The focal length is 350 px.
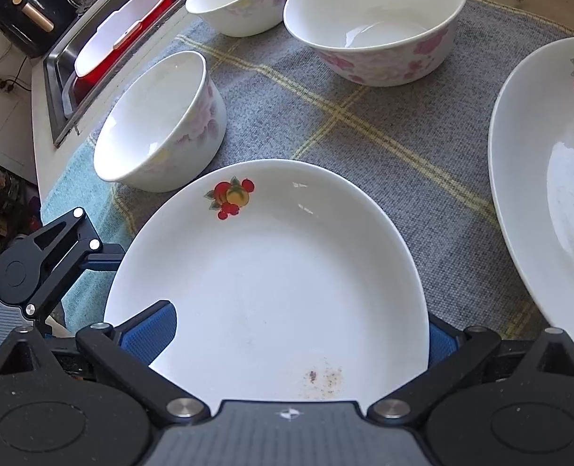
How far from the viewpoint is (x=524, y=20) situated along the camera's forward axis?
0.557 ft

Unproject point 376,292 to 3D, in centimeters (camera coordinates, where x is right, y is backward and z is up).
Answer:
(3.5, -13.4, -2.3)

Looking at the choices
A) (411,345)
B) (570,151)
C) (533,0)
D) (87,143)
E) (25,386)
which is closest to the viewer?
(25,386)

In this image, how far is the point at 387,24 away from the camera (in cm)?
20.6

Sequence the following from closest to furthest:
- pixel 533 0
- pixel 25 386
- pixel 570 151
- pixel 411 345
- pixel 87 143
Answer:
pixel 25 386 < pixel 411 345 < pixel 570 151 < pixel 533 0 < pixel 87 143

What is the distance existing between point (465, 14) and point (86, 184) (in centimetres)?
37.8

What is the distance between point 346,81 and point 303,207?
4.24 inches

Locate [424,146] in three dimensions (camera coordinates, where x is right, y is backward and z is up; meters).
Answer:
(0.075, -0.177, 0.047)

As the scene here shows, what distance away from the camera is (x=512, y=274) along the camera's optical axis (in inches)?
5.37

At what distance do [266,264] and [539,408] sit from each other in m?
0.140

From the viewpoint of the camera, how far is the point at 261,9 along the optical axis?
239 millimetres

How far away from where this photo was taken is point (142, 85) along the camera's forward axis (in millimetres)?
246

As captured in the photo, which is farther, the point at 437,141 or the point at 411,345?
the point at 437,141

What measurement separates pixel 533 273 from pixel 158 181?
0.692 ft

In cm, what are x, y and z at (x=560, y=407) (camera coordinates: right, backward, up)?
(5.1, -4.5, -3.3)

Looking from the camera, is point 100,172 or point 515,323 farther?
point 100,172

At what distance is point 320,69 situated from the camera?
0.228 metres

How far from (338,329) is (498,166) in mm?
98

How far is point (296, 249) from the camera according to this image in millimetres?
168

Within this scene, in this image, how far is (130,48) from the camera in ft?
1.301

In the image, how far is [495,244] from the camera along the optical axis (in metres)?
0.144

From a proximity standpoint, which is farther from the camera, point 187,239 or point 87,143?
point 87,143

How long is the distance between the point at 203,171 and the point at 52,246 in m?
0.118
